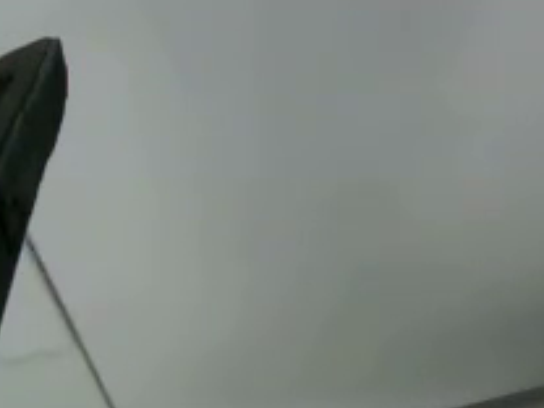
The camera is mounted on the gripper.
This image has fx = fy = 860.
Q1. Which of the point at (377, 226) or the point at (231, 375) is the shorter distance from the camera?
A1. point at (377, 226)

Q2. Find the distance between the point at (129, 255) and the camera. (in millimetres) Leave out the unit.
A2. 349

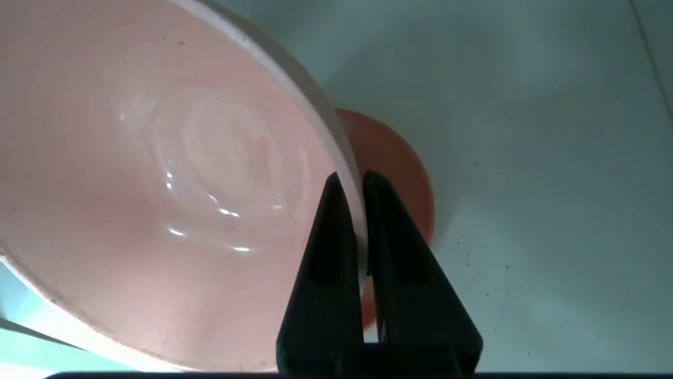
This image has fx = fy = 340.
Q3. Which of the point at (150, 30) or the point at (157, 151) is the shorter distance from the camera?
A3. point at (150, 30)

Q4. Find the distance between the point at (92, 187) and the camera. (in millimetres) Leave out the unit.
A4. 156

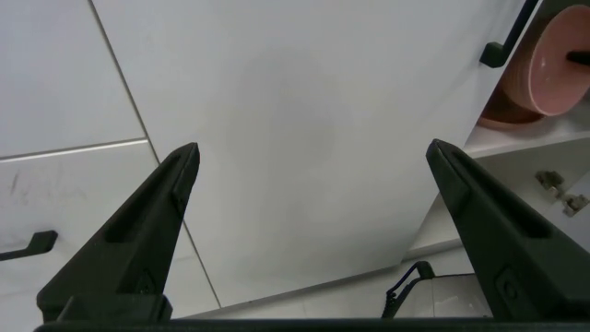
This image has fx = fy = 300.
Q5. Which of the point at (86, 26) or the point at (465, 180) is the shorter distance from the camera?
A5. point at (465, 180)

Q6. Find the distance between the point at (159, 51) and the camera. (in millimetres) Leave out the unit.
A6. 201

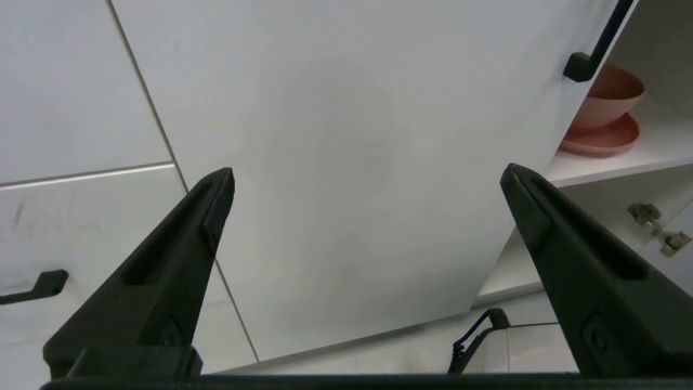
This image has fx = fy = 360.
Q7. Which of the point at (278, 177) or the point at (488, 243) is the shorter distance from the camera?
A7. point at (278, 177)

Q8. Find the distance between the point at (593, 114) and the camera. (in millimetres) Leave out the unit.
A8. 449

